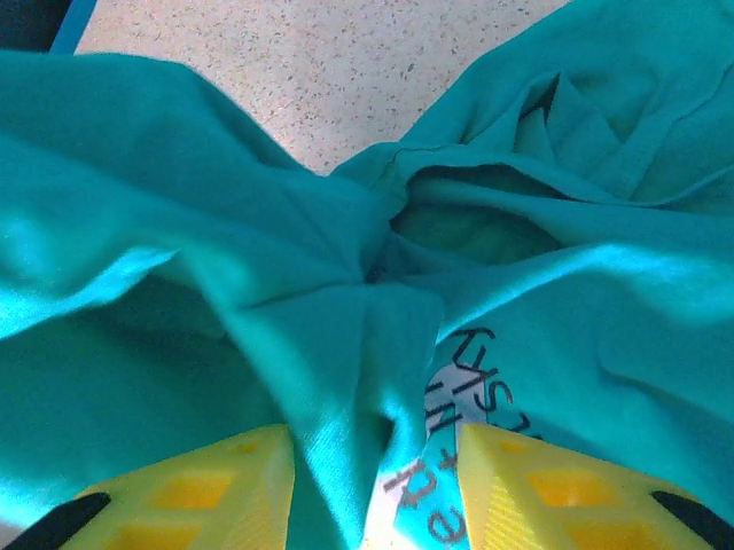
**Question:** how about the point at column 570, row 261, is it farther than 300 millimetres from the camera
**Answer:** no

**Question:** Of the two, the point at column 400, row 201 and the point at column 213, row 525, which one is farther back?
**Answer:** the point at column 400, row 201

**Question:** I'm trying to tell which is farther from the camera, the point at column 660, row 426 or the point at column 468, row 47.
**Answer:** the point at column 468, row 47

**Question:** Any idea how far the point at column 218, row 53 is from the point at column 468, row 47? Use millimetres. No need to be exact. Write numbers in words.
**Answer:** two hundred twelve millimetres

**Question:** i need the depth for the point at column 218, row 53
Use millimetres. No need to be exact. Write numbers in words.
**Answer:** three hundred fifty-eight millimetres

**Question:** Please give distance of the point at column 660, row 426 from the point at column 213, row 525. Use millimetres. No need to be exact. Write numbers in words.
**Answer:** one hundred forty-three millimetres

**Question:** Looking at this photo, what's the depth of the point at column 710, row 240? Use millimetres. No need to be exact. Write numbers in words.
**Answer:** one hundred forty-three millimetres

